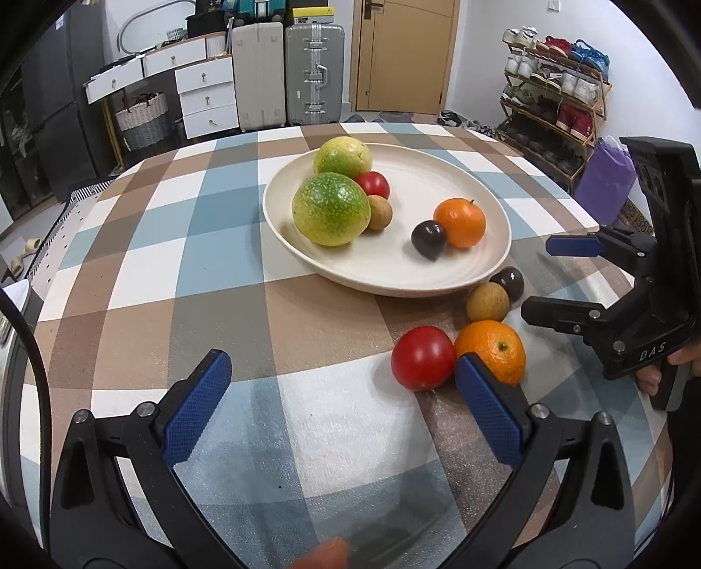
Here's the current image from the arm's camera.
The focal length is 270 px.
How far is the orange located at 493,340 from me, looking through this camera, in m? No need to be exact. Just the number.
0.13
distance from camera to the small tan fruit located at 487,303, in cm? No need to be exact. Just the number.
15
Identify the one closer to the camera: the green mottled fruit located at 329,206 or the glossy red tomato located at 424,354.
glossy red tomato
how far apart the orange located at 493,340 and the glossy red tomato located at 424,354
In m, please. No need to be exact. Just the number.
0.04
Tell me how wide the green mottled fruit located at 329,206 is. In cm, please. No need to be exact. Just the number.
6
